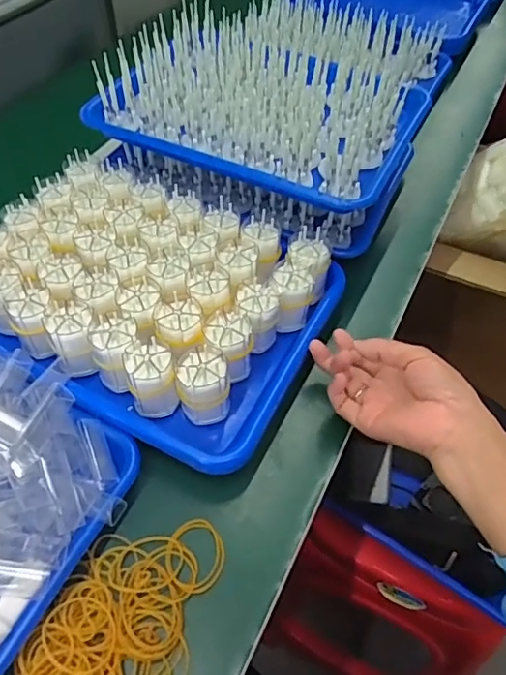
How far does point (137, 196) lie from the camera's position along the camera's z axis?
0.537 m

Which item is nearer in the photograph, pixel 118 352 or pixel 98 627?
pixel 98 627

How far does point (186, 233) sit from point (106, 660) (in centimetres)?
33.8

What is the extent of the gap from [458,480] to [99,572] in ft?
0.842

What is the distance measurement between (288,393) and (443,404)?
12.7 centimetres

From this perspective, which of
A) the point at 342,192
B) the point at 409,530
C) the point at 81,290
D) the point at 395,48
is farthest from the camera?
the point at 395,48

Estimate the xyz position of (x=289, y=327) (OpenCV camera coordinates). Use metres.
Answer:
(0.034, -0.009, 0.501)

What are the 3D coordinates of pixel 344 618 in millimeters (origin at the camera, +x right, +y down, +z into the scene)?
(162, 495, 976)

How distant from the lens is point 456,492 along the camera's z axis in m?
0.374

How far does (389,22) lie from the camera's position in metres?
0.832

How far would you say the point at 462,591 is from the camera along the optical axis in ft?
2.040

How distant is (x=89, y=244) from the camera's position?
0.495 meters

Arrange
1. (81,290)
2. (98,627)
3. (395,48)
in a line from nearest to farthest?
1. (98,627)
2. (81,290)
3. (395,48)

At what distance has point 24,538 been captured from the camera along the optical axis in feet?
1.200

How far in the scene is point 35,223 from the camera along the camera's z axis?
0.508 meters

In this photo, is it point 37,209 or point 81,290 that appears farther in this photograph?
point 37,209

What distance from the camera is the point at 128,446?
0.423 m

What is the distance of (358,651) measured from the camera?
963mm

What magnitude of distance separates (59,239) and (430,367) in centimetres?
34.3

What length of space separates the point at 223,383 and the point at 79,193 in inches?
10.24

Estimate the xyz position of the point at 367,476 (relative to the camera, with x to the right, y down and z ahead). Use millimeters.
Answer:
(136, 165, 653)

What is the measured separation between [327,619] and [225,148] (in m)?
0.825
